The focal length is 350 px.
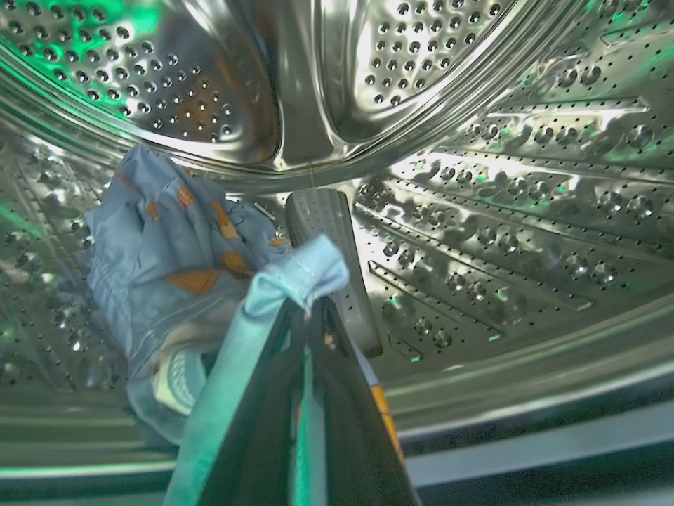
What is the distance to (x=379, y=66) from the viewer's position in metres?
0.300

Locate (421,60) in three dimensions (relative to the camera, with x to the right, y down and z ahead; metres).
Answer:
(0.074, -0.168, 0.300)

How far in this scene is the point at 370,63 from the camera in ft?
0.973

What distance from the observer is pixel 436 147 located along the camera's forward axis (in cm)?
33.1

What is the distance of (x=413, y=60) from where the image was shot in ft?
0.981

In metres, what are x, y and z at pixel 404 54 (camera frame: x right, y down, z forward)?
(0.058, -0.171, 0.294)

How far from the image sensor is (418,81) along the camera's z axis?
31.6cm

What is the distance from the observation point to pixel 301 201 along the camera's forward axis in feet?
1.038

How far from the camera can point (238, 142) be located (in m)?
0.338

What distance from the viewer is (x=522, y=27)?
27.4cm

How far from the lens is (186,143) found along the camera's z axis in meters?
0.329
